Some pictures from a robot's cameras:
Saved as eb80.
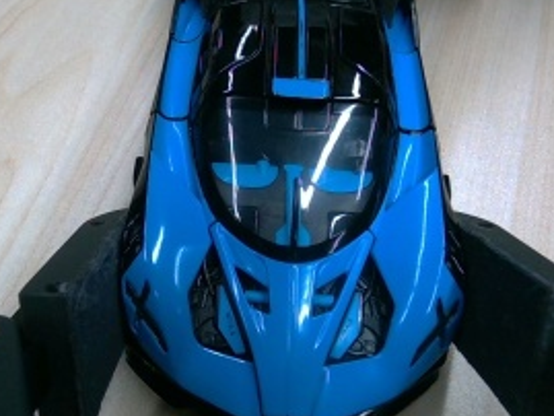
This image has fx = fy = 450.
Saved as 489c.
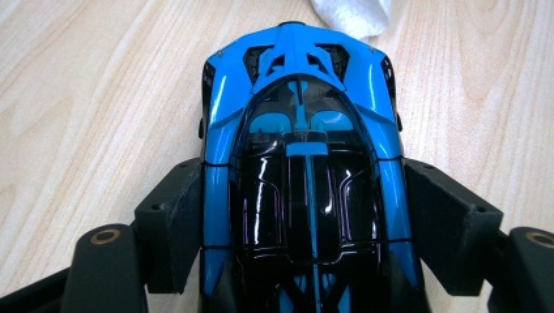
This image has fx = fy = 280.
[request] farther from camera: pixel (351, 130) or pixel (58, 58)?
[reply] pixel (58, 58)
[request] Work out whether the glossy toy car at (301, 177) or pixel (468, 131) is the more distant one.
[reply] pixel (468, 131)
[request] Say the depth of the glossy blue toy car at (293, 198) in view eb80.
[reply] about 3.1 inches
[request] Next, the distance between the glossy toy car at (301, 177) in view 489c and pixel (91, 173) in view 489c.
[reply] about 3.6 inches
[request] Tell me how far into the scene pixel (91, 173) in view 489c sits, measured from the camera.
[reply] about 4.5 inches
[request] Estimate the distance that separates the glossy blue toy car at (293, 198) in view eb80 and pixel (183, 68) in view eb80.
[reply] about 1.4 inches
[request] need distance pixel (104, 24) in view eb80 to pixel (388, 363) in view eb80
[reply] about 5.1 inches
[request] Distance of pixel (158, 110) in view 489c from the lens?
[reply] about 4.8 inches
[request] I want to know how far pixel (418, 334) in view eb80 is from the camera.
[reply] about 2.9 inches
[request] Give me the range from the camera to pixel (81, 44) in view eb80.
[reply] about 5.3 inches
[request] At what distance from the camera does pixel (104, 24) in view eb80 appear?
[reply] about 5.5 inches
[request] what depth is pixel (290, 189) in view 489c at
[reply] about 2.8 inches
